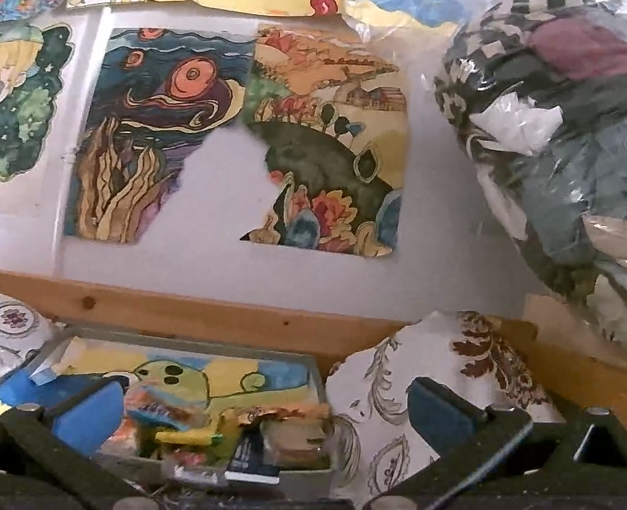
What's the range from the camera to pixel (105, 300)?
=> 567 mm.
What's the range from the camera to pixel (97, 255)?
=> 628 mm.
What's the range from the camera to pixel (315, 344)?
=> 594 mm.
